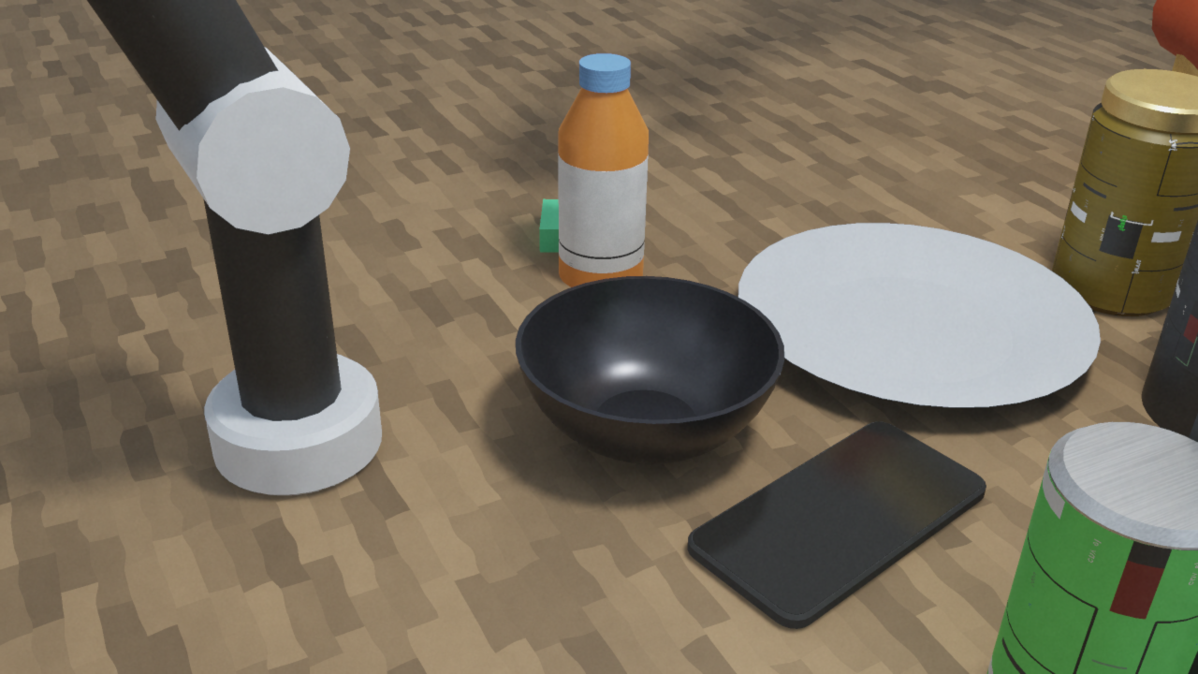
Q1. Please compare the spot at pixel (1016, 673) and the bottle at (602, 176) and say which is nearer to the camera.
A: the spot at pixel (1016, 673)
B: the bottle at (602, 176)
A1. A

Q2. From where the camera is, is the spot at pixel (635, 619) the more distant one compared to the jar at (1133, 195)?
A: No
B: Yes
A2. A

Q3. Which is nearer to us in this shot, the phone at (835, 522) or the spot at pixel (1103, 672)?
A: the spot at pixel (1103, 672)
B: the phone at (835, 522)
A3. A

